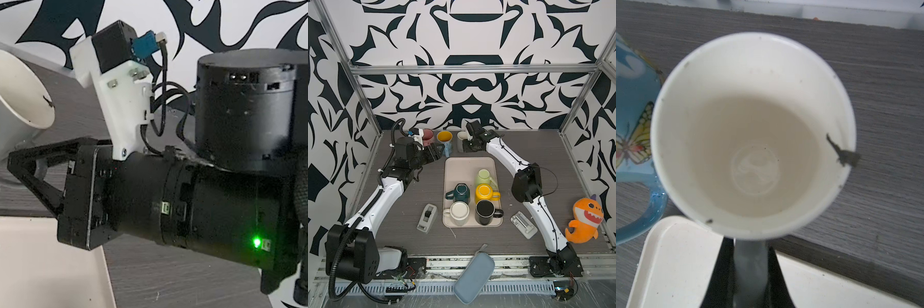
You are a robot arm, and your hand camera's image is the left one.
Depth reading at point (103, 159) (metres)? 0.27
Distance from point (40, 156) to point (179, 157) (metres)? 0.10
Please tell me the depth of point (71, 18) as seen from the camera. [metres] 0.54
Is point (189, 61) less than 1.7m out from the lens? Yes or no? Yes
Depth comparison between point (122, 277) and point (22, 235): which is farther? point (122, 277)
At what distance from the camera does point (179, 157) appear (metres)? 0.27
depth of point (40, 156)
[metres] 0.28
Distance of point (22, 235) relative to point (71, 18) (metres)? 0.30
